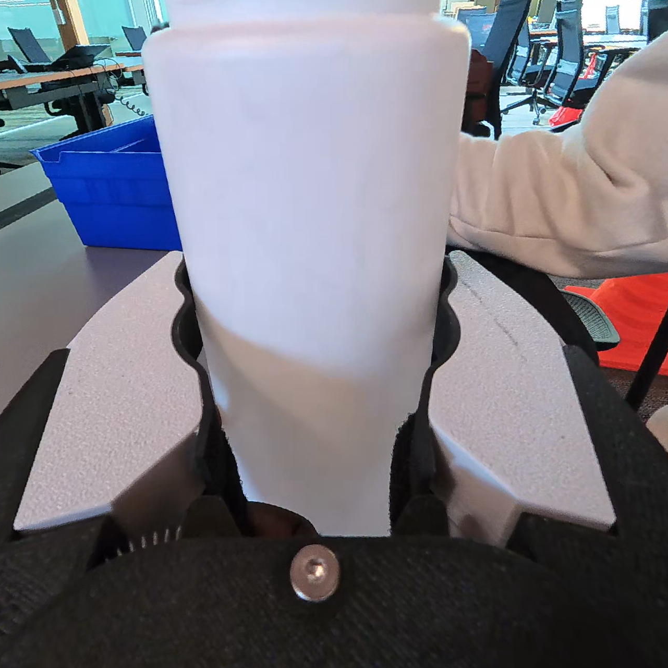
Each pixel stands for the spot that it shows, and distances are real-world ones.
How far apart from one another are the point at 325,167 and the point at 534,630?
6.9 cm

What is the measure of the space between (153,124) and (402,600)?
611 millimetres

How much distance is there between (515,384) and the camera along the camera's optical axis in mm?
82

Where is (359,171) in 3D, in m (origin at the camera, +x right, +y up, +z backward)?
(0.005, 0.030, -0.074)

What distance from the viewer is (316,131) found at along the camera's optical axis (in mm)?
68

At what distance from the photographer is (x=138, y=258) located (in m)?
0.404

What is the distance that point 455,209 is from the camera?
33.2 centimetres

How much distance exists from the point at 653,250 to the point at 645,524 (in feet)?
0.922

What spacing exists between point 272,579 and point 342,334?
5.2 centimetres

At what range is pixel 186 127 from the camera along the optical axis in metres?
0.073

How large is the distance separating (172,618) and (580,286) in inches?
62.26

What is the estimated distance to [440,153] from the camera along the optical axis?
81 millimetres

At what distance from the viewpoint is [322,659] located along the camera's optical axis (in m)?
0.047

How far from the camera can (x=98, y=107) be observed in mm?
2875

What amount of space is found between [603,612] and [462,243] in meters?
0.336

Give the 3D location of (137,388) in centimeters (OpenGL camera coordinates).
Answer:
(-3.7, -0.9, -7.9)

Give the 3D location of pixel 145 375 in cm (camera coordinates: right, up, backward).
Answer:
(-3.6, -0.7, -8.2)

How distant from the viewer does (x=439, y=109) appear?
0.075 meters
